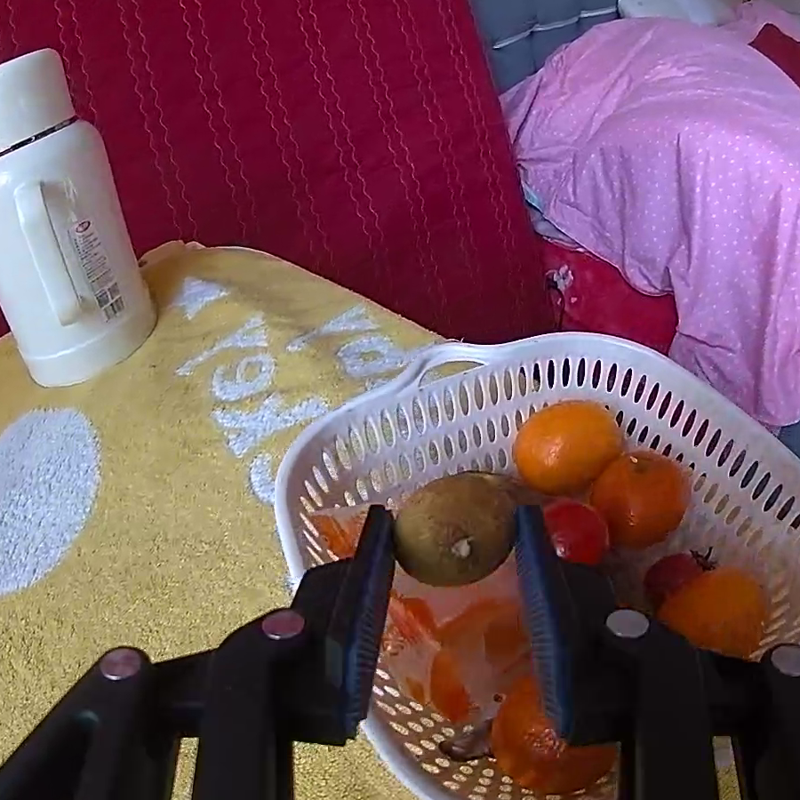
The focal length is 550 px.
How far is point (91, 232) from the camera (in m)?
0.315
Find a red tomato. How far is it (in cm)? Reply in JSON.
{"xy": [575, 525], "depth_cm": 17.6}
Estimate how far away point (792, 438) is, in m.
0.893
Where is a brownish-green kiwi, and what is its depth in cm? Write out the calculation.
Pixel: (452, 525)
Edges: (455, 475), (455, 586)
Apparent size = 586 - 475 = 111 px
True size ≈ 2.5 cm
Depth = focal length × true size / apparent size = 550 × 2.5 / 111 = 12.4 cm
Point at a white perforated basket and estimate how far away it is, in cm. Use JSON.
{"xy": [422, 425], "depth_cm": 21.9}
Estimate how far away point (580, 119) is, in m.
1.176
